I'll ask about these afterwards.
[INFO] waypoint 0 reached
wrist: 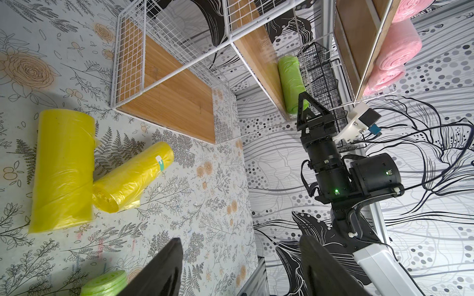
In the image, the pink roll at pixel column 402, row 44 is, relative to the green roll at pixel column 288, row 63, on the right.
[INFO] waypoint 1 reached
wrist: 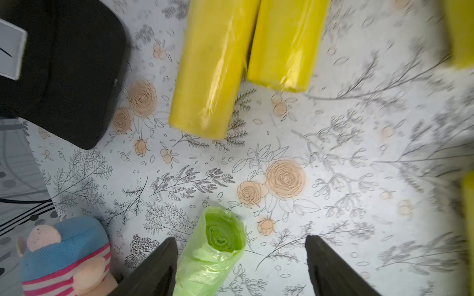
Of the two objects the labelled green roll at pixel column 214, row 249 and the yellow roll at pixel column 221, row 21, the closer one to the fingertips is the labelled green roll.
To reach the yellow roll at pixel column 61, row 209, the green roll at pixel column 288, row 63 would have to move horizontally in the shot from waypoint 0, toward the left.
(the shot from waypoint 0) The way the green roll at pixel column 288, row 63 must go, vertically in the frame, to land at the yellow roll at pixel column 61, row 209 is down.
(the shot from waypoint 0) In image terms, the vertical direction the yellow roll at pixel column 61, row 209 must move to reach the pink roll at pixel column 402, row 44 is up.
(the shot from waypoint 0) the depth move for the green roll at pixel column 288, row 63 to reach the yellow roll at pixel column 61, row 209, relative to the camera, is closer
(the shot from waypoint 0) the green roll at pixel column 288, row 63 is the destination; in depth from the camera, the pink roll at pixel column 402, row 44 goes farther
